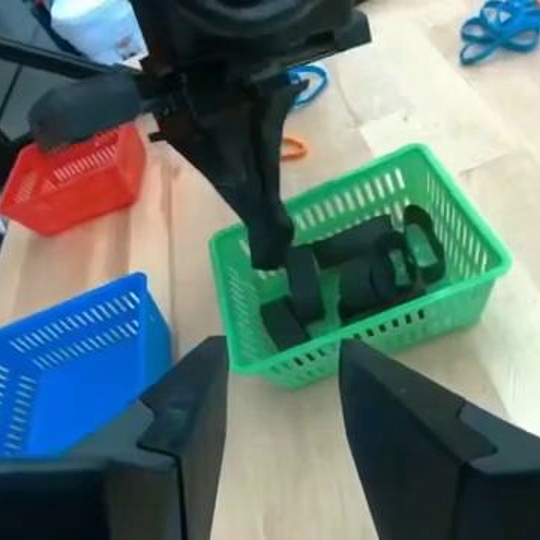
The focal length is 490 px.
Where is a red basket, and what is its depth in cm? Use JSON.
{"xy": [77, 182], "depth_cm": 47.1}
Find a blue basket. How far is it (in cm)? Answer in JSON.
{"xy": [69, 362], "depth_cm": 39.7}
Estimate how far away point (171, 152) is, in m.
0.53
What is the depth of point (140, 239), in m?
0.46
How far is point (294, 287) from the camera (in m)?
0.32
